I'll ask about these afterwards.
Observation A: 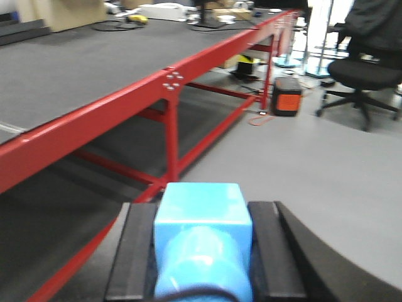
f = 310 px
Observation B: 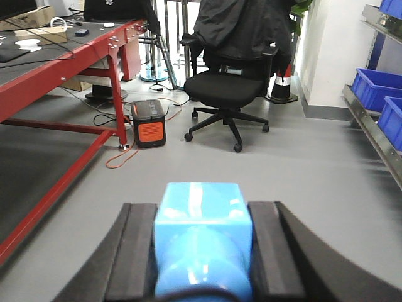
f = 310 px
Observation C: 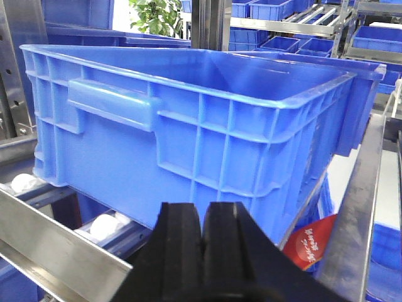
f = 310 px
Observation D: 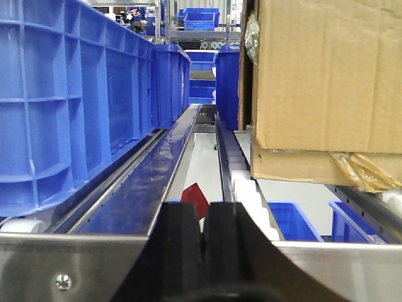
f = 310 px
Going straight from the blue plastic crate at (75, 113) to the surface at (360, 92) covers twenty-six centimetres.
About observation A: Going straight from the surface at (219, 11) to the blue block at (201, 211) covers two hundred thirty-nine centimetres.
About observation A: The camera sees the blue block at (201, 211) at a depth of ten centimetres.
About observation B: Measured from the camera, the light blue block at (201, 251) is eight centimetres away.
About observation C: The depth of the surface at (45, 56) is thirty-three centimetres.
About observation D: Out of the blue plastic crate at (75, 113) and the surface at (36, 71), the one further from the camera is the blue plastic crate at (75, 113).
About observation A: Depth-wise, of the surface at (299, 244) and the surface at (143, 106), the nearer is the surface at (299, 244).
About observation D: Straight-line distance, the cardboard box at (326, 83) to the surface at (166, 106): thirty-nine centimetres.
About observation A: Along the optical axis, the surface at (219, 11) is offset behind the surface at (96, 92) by one hundred twenty-four centimetres.
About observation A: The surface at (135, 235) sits ten centimetres from the camera.
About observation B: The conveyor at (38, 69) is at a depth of one hundred twenty-eight centimetres.
